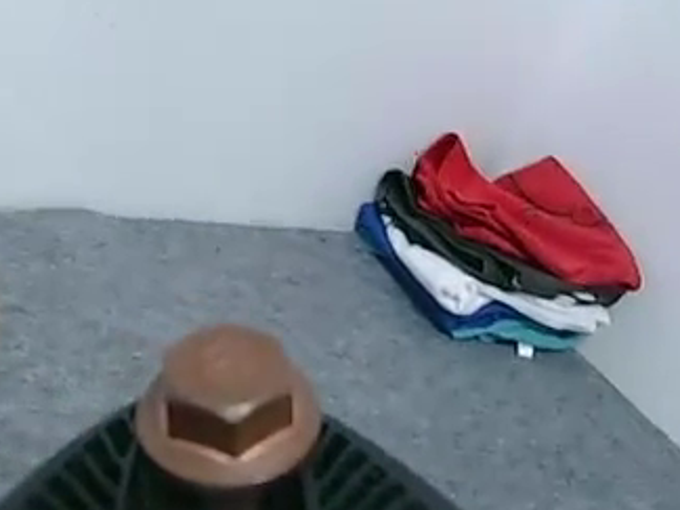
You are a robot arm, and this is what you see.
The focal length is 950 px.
How far is point [202, 414] from me, looking through this camera?
1. 170 millimetres
2. 40 millimetres
3. 65 millimetres
4. 106 millimetres
4.
Estimate depth: point [630, 229].
1. 522 millimetres
2. 359 millimetres
3. 760 millimetres
3.
What's the depth of point [494, 215] in this frame?
1. 738 millimetres
2. 1463 millimetres
1.
What is the direct line distance between point [192, 192] and point [630, 229]?
1. 77 millimetres
2. 347 millimetres
3. 163 millimetres
4. 737 millimetres
2.
What's the z-distance of point [496, 309] from the camera?
1. 1302 millimetres
2. 709 millimetres
3. 386 millimetres
4. 210 millimetres
2.
Find the real distance, not the image one, between point [494, 215] and point [334, 311].
1. 161 millimetres
2. 84 millimetres
1.
For point [192, 192] and point [13, 366], whose distance to the camera is larger?
1. point [13, 366]
2. point [192, 192]
2.
How far from the camera would you say point [334, 311] is?
1. 659 millimetres
2. 2970 millimetres
3. 310 millimetres
4. 1399 millimetres
1.
